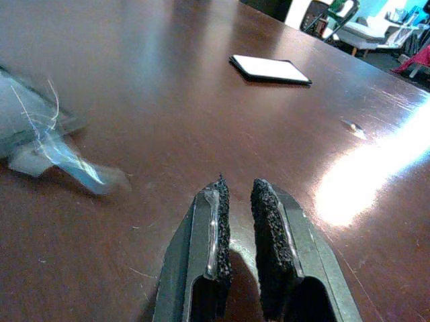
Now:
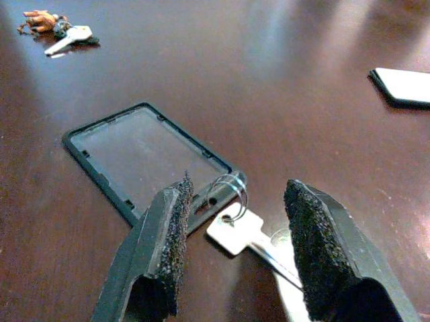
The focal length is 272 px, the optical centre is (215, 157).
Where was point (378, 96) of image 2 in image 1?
[238, 74]
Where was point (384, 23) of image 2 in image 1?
[238, 25]
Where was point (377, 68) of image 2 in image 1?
[234, 55]
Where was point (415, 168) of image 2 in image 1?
[266, 118]
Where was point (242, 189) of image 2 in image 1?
moved
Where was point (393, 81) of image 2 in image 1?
[247, 63]
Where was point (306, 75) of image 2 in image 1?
[180, 58]
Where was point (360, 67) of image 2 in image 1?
[223, 54]
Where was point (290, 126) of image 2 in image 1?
[170, 94]
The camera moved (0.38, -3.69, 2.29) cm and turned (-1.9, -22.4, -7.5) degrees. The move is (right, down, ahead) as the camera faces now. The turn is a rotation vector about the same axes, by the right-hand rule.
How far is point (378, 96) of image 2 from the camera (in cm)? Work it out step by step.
Same point in image 1: (238, 74)
Lens distortion: small
With the camera's turn undone = (238, 74) rotated by (1.9, 22.4, 7.5) degrees = (369, 64)
Disparity in y = 64 - 96 = -32 px
Pixels from centre = 64 - 157 = -93 px
Depth = (focal length * move down - pixels from centre * move ahead) / disparity = (272 * (-3.69) - (-93) * 2.29) / (-32) = (-1003.68 - (-212.97)) / (-32) = -790.71 / (-32) = 24.7 cm
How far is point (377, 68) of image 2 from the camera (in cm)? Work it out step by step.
Same point in image 1: (234, 55)
Lens distortion: small
With the camera's turn undone = (234, 55) rotated by (1.9, 22.4, 7.5) degrees = (368, 42)
Disparity in y = 42 - 68 = -26 px
Pixels from centre = 42 - 157 = -115 px
Depth = (focal length * move down - pixels from centre * move ahead) / disparity = (272 * (-3.69) - (-115) * 2.29) / (-26) = (-1003.68 - (-263.35)) / (-26) = -740.33 / (-26) = 28.5 cm
